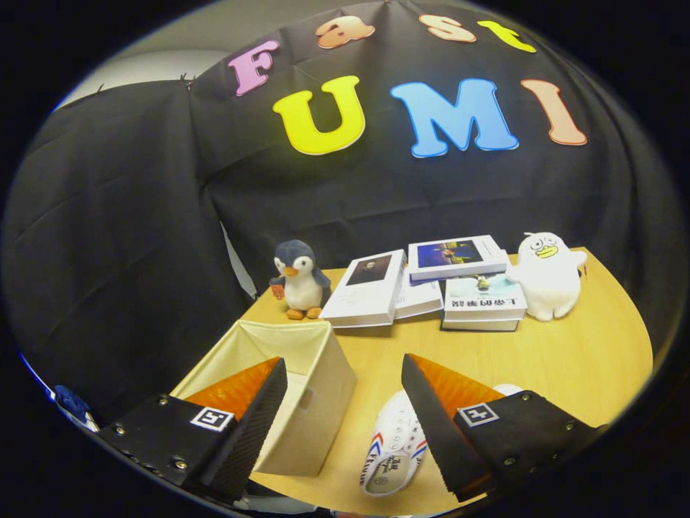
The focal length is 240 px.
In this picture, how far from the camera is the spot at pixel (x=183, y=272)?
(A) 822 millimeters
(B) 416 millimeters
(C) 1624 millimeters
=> A
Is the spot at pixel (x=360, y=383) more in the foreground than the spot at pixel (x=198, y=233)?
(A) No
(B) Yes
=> B
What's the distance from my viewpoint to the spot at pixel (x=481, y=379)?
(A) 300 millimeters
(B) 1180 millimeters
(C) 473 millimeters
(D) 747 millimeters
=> A
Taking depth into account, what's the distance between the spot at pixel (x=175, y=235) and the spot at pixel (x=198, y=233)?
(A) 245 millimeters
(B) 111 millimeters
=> B
